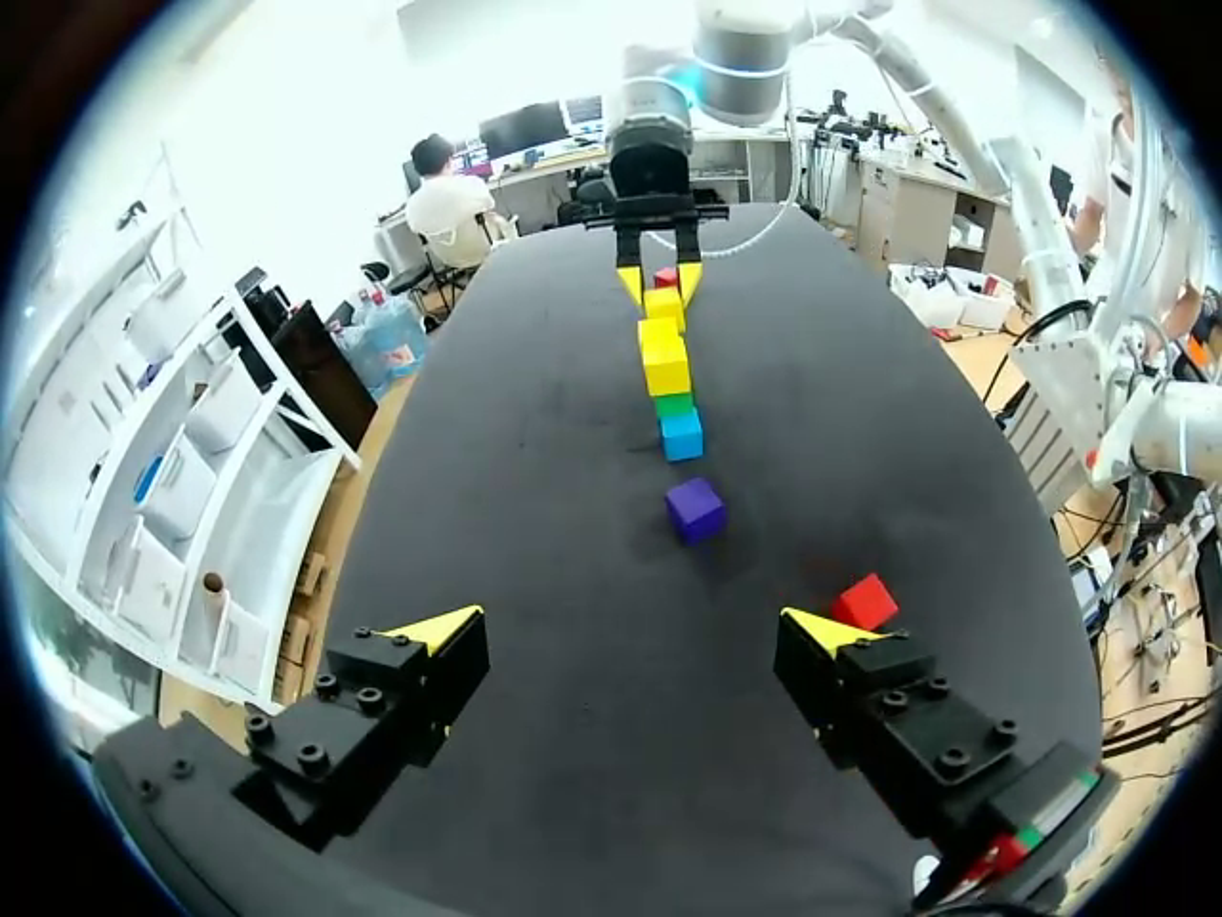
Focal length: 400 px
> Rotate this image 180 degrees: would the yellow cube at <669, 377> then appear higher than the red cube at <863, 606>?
no
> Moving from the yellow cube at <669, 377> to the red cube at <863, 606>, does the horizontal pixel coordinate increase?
yes
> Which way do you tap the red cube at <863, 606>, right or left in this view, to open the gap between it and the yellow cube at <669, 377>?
right
